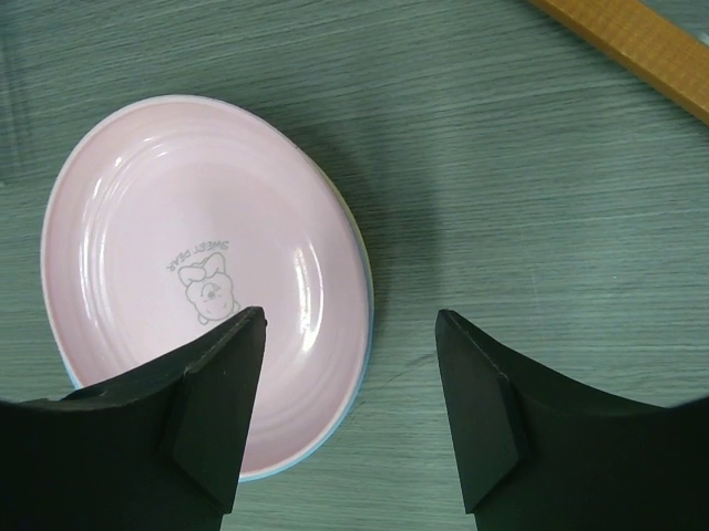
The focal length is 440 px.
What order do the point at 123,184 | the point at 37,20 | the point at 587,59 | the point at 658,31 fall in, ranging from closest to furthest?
the point at 658,31, the point at 587,59, the point at 123,184, the point at 37,20

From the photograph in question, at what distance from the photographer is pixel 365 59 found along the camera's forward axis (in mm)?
227

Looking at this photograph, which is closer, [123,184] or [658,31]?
[658,31]

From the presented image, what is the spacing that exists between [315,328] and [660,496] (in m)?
0.18

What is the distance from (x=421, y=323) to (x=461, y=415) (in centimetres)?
12.8

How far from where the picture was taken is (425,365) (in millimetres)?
245

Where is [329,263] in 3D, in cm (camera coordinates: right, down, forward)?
(-1.3, -0.1, 21.0)

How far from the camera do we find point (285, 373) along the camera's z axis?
0.747ft

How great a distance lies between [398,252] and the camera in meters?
0.24

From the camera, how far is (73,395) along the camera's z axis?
76 millimetres

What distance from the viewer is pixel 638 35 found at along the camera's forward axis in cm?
17.9

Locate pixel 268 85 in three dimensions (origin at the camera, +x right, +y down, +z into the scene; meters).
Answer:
(-0.049, -0.100, 0.241)

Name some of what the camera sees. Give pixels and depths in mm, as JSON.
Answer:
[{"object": "bowed bear", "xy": [211, 293], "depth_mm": 239}, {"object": "pink plate", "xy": [133, 199], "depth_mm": 238}]

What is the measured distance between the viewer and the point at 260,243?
8.84 inches

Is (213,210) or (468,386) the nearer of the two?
(468,386)

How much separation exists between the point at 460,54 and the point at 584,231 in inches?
4.28

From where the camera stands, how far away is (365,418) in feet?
0.85

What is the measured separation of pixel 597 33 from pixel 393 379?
196mm
